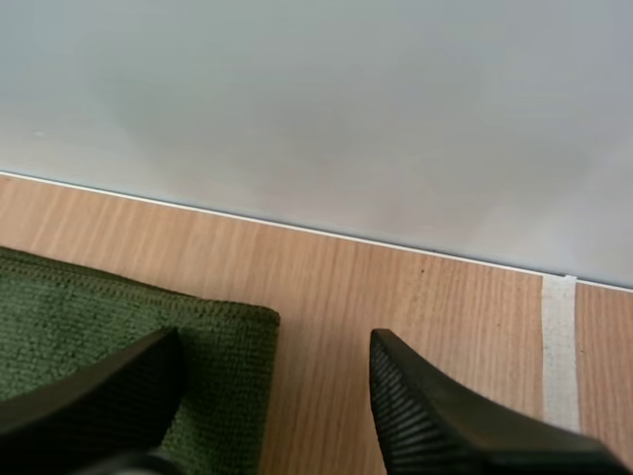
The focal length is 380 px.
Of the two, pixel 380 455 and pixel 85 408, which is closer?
pixel 85 408

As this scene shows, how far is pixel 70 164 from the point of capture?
14.1cm

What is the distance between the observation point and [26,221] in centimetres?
14.9

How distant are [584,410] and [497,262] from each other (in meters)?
0.06

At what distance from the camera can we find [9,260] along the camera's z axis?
140 millimetres

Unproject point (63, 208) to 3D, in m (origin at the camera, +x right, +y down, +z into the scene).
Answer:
(-0.103, -0.013, 0.151)

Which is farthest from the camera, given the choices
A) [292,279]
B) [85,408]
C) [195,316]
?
[292,279]

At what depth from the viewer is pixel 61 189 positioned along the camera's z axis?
0.15 metres

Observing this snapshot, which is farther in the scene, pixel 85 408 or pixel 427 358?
pixel 427 358

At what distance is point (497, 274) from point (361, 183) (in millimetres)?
67

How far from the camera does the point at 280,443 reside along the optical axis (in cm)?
12.3

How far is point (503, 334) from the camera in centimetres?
13.5

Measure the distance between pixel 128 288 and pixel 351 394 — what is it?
0.09m

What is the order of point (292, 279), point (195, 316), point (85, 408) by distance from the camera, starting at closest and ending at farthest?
point (85, 408) → point (195, 316) → point (292, 279)

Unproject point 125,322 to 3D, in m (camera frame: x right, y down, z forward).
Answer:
(-0.067, 0.028, 0.130)

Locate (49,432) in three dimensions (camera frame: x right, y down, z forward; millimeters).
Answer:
(-46, 33, 64)

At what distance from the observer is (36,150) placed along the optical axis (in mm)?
137

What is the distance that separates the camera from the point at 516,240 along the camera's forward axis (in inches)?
5.15

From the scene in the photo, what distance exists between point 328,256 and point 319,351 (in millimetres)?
35

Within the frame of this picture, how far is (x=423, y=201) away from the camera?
0.393ft

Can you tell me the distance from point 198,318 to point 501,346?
0.10 metres

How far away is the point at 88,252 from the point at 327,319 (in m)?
0.09

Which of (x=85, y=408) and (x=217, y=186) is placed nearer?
(x=85, y=408)
